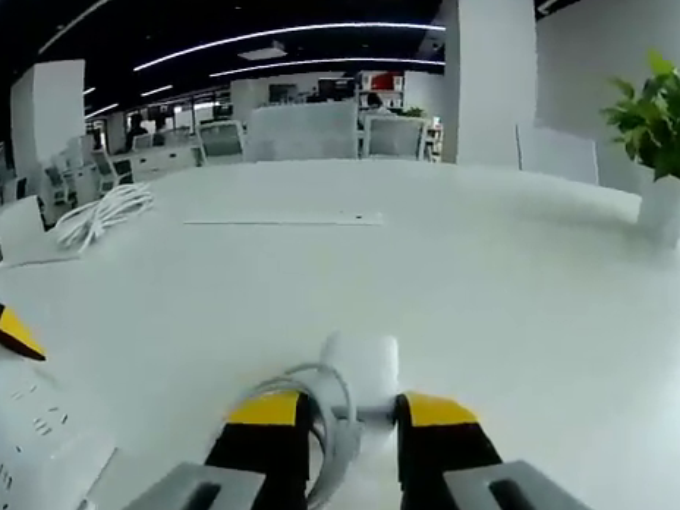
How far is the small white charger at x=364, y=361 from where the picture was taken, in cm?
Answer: 12.9 centimetres.
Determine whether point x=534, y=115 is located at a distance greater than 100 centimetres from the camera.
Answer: Yes.
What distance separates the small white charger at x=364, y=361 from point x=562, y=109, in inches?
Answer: 141.9 inches.
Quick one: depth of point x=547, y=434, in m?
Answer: 0.110 metres.
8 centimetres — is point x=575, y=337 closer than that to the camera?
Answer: No.
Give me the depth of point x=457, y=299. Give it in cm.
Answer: 22.8 centimetres.
